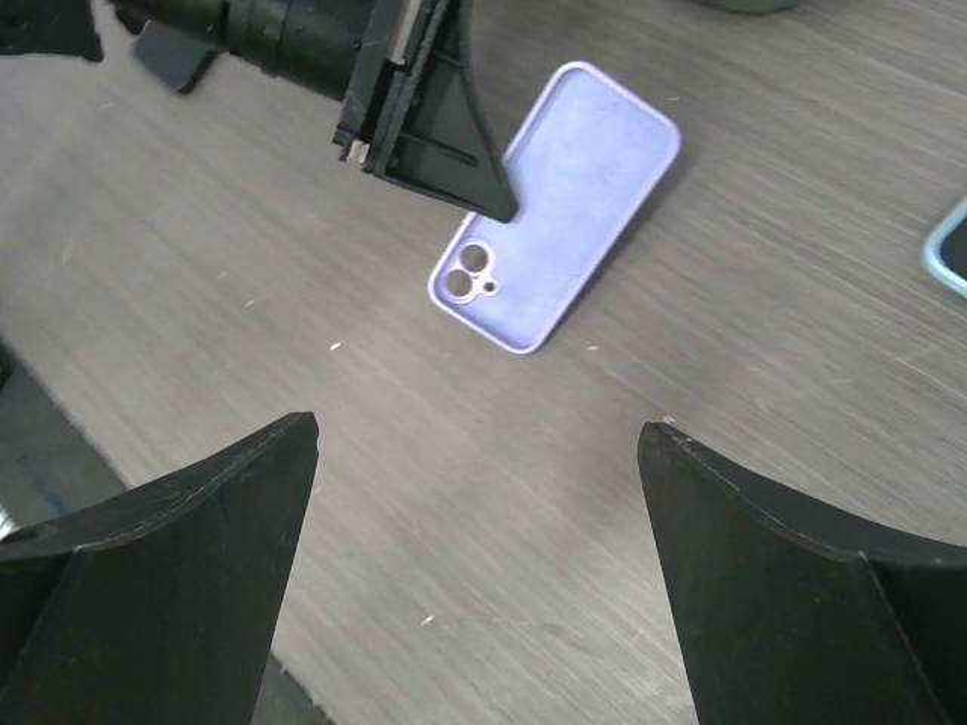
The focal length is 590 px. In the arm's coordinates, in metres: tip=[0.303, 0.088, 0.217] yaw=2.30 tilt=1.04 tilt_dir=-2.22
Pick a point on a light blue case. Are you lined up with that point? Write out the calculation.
Light blue case: pixel (934, 265)
Where the gripper would land if lowered vertically: (589, 437)
Offset right in the picture ≈ 0.170 m
Offset up in the picture ≈ 0.083 m
Picture right, in the arm's axes = (cos(yaw), sin(yaw)) = (cos(2.30), sin(2.30)) = (-0.666, 0.746)
Picture up, in the arm's axes = (-sin(yaw), cos(yaw)) = (-0.746, -0.666)
Move = offset right · picture right + offset up · picture up = 0.170 · (-0.666, 0.746) + 0.083 · (-0.746, -0.666) = (-0.175, 0.072) m
New position = tip + move = (0.303, 0.088) + (-0.175, 0.072) = (0.128, 0.160) m
Distance to move = √((-0.175)² + 0.072²) = 0.189 m
Lined up (within 0.02 m)? 0.189 ≥ 0.02, so no
